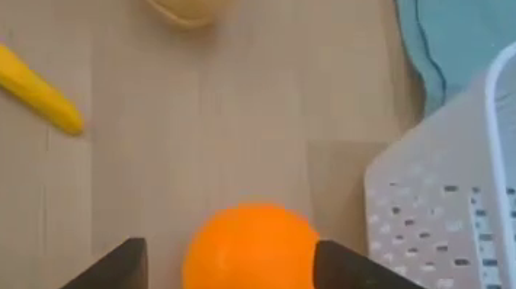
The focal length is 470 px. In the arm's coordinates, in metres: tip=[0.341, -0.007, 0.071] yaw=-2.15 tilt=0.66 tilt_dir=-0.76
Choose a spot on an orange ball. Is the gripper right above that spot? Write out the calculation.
Orange ball: pixel (247, 288)
Where the gripper would land: (200, 287)
Gap right in the image: about 0.014 m
Gap up in the image: about 0.000 m
Image right, in the arm's axes = (cos(yaw), sin(yaw)) = (cos(-2.15), sin(-2.15)) = (-0.547, -0.837)
Image up, in the arm's axes = (-sin(yaw), cos(yaw)) = (0.837, -0.547)
Move = gap right * image right + gap up * image up = 0.014 * (-0.547, -0.837) + 0.000 * (0.837, -0.547) = (-0.008, -0.012) m
Target = tip + move = (0.341, -0.007) + (-0.008, -0.012) = (0.333, -0.019) m
Length of the move = sqrt((-0.008)^2 + (-0.012)^2) = 0.014 m
Lined up (within 0.02 m)? 0.014 < 0.02, so yes
